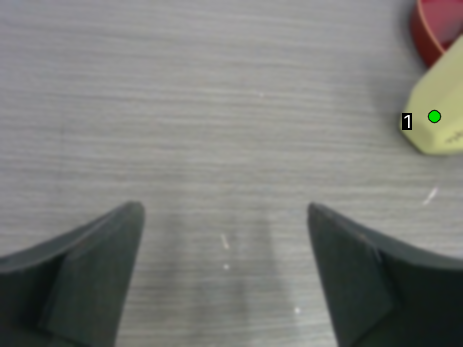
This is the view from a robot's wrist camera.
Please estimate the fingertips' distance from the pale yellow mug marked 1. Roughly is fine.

I estimate 8 inches.

